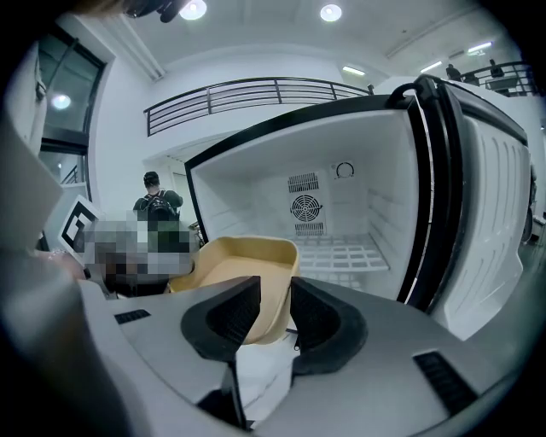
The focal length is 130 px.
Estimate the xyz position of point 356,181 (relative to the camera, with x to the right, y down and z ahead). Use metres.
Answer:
(0.218, -0.089, 0.300)

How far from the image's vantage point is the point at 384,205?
19.5 cm

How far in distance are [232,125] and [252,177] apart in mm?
2525

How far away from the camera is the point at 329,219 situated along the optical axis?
359 mm

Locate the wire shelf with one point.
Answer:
[341,253]

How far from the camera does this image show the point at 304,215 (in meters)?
0.380

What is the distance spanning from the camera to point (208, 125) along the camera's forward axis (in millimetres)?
2113

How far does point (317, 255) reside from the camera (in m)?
0.275

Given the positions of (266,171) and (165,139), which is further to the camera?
(165,139)

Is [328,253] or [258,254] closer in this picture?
[258,254]

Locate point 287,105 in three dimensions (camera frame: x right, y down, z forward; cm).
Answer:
(28.6, -233.5, 224.7)

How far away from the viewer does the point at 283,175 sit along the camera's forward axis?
14.92 inches

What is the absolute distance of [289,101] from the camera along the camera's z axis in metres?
2.327

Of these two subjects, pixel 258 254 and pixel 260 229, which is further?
pixel 260 229

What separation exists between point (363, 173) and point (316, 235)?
222mm

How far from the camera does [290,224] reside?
1.358 ft

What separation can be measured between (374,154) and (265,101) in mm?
3141

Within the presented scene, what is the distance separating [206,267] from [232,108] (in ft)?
10.485
